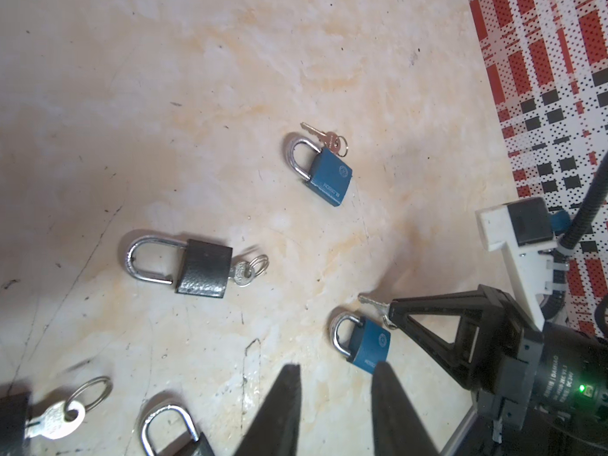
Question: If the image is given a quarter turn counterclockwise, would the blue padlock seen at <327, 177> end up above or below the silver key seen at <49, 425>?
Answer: Above.

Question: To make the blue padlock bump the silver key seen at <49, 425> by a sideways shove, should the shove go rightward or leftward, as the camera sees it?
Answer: Leftward.

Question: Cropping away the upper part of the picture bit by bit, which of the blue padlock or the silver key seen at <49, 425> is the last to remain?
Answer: The silver key.

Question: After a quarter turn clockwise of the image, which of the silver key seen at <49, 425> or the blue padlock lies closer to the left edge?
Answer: The silver key.

